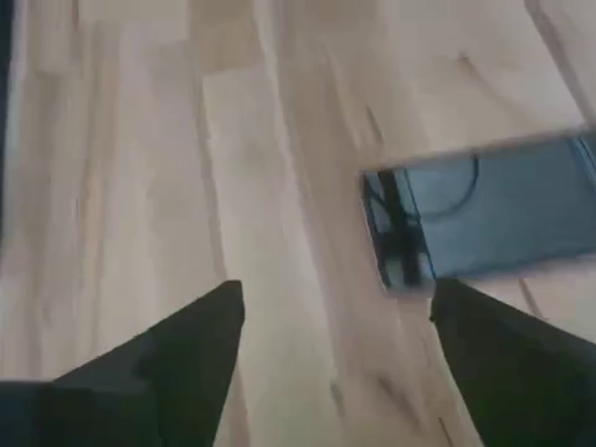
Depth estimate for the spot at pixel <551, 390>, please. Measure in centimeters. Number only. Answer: 6.3
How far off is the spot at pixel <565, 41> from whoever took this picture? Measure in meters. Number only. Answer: 0.255
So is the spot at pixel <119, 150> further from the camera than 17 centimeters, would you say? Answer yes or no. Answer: yes
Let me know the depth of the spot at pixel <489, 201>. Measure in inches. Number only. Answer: 8.6
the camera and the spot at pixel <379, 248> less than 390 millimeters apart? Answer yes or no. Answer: yes
